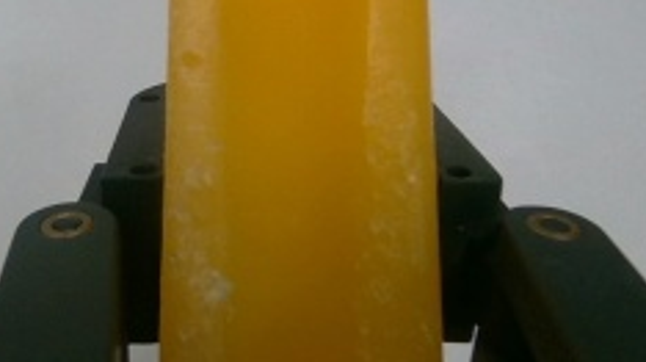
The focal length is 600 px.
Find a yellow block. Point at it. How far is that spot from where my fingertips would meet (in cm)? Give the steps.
Where the fingertips would meet: pixel (264, 120), depth ≈ 10.8 cm
Yellow block: pixel (299, 288), depth ≈ 7.1 cm
Ahead = object depth - fingertip depth = 7.1 - 10.8 = -3.7 cm
Right of the fingertips ≈ 0.3 cm
Down from the fingertips ≈ 2.2 cm
Distance = √(ahead² + right² + down²) = √((-3.7)² + 0.3² + 2.2²) = 4.3 cm
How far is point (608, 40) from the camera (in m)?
0.235
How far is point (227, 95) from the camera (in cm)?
7.6
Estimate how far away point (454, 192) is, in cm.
8.1
